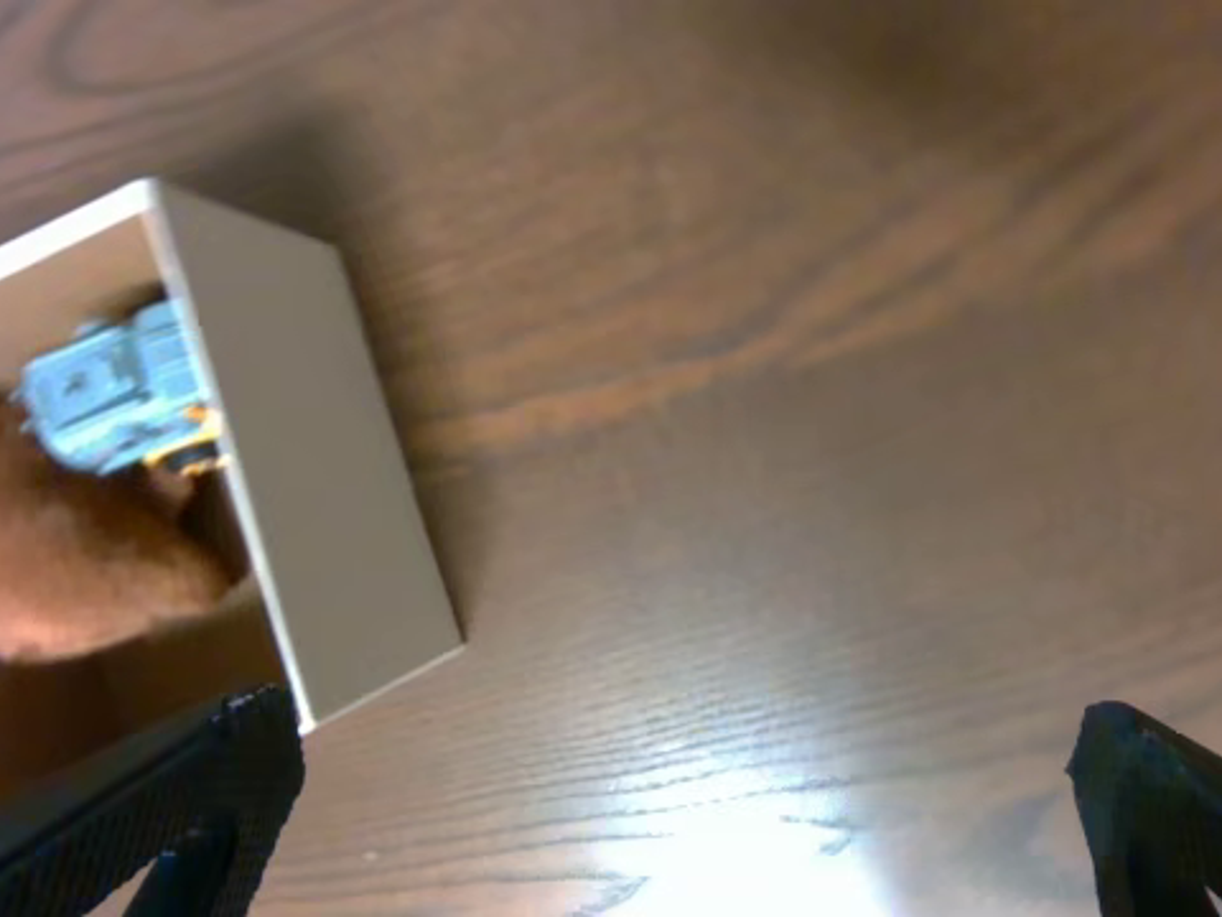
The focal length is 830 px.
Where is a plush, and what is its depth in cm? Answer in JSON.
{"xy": [67, 569], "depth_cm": 30.3}
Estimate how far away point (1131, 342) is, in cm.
29.7
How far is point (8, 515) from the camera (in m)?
0.299
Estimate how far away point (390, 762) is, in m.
0.359
